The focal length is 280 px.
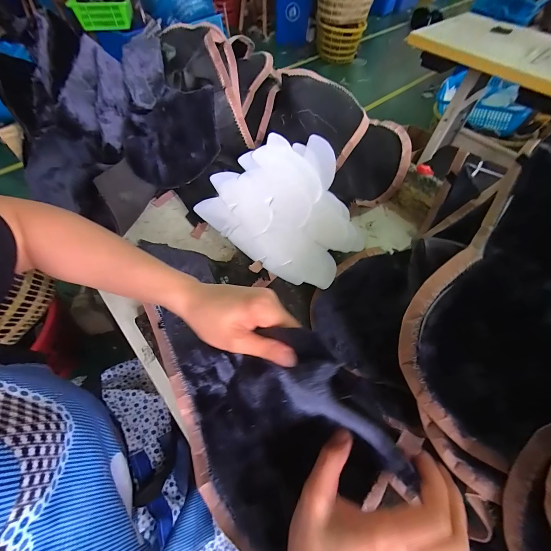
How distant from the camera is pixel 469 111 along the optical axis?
1452 millimetres

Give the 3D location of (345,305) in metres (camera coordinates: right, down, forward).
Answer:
(0.096, 0.042, 0.378)

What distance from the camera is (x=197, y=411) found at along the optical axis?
0.960ft

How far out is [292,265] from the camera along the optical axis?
423 millimetres

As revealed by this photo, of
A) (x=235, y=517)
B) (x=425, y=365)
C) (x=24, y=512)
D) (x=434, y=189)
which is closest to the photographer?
(x=24, y=512)

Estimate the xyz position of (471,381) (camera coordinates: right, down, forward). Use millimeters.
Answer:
(167, 90, 234)

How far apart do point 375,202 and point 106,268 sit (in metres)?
0.485

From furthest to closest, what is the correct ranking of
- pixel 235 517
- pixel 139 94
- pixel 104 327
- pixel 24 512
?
pixel 104 327, pixel 139 94, pixel 235 517, pixel 24 512

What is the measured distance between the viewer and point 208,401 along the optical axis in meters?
0.297

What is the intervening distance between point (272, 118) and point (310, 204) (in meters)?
0.251

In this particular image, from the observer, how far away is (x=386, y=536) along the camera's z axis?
0.644 ft

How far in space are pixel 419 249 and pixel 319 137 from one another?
315 mm

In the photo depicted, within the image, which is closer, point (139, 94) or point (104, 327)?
point (139, 94)

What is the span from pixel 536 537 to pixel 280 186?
1.636 ft

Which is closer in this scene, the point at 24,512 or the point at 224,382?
the point at 24,512

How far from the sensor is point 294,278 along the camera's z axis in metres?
0.408

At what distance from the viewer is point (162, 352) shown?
1.151 feet

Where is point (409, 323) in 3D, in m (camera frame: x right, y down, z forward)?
(0.127, 0.046, 0.261)

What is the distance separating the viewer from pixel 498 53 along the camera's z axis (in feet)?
3.925

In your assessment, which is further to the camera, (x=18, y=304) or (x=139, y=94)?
(x=18, y=304)

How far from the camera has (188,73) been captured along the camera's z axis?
21.06 inches

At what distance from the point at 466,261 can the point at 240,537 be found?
34.3 cm

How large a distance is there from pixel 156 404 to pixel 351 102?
650mm
